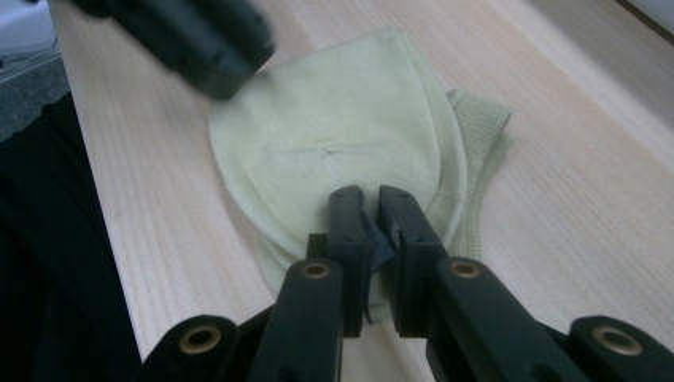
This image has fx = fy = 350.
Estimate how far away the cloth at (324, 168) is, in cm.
10.2
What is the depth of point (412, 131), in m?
0.10
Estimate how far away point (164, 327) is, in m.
0.12
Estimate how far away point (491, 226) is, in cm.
12.2
